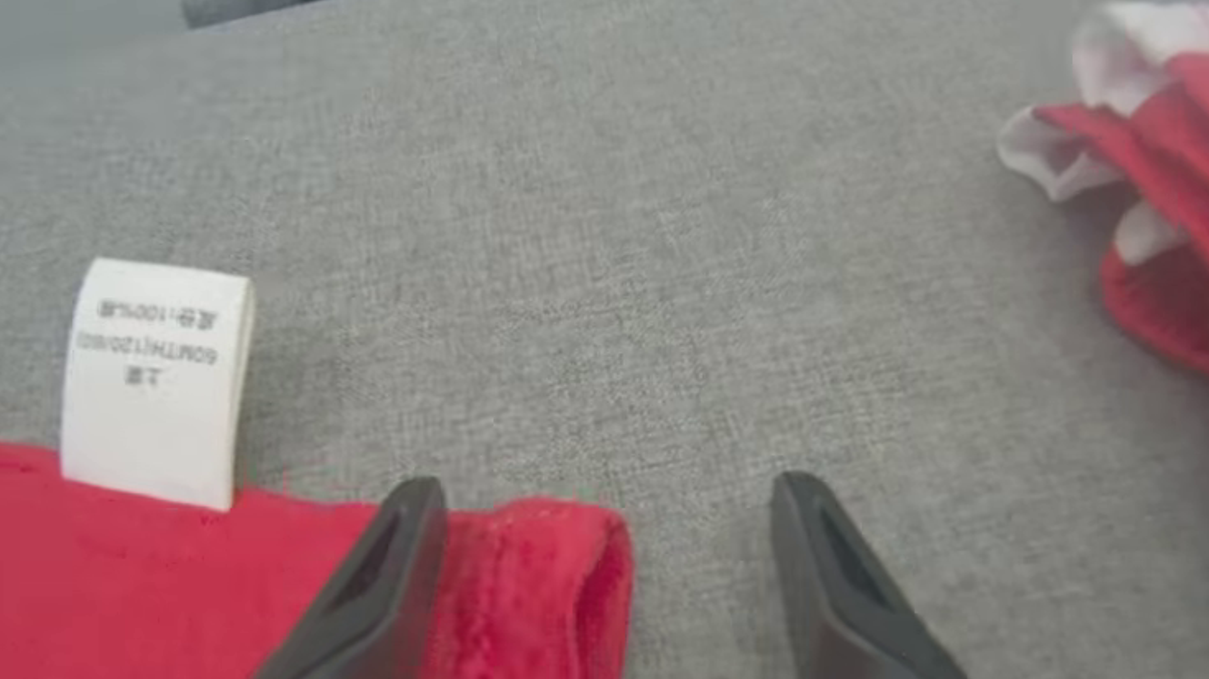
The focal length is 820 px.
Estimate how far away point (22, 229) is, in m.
0.18
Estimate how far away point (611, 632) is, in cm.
10.3
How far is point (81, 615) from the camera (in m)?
0.11
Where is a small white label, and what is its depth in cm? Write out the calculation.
Position in the image: (163, 319)
Opposite edges: (142, 494), (168, 266)
Size in pixels = sqrt((168 - 142)**2 + (494 - 266)**2) = 229 px
True size ~ 3.4 cm
Depth = focal length * true size / size in pixels = 820 * 3.4 / 229 = 12.2 cm
